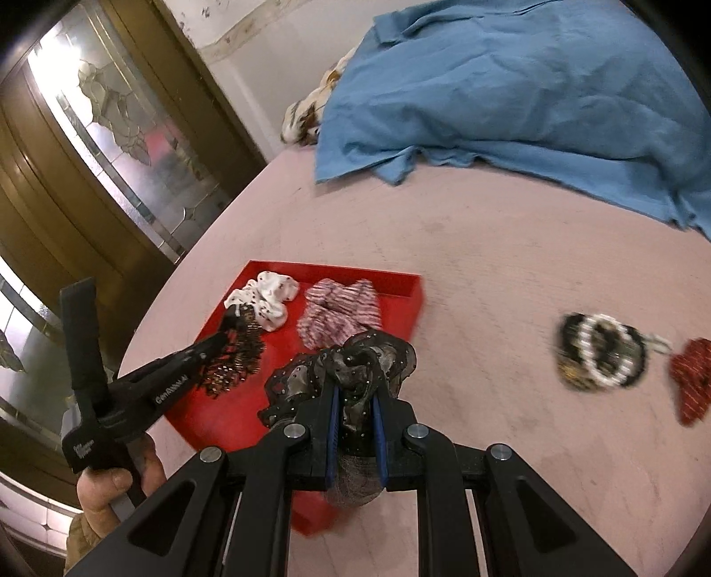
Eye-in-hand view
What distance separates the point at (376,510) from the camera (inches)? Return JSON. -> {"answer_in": 6.4}
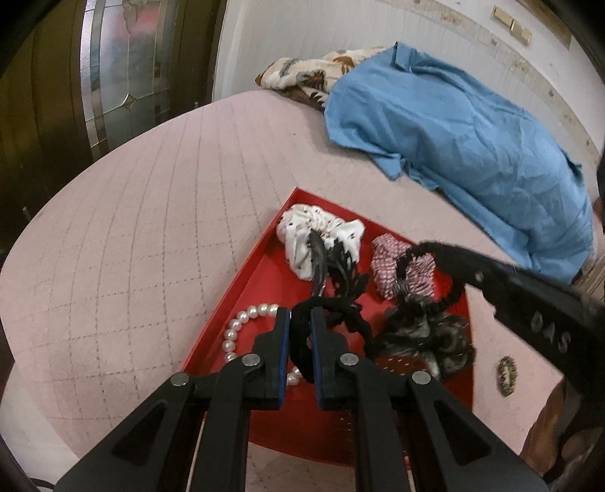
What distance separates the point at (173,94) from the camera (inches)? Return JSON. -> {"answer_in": 24.8}
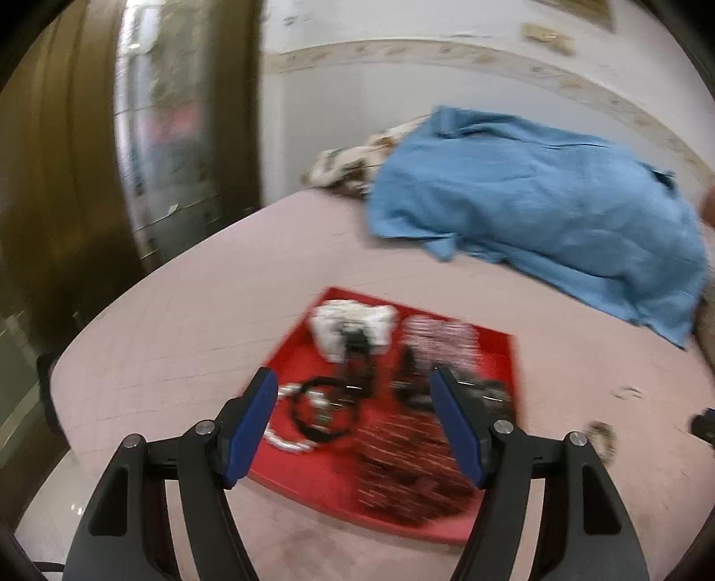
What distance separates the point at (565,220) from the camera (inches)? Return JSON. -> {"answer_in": 17.0}
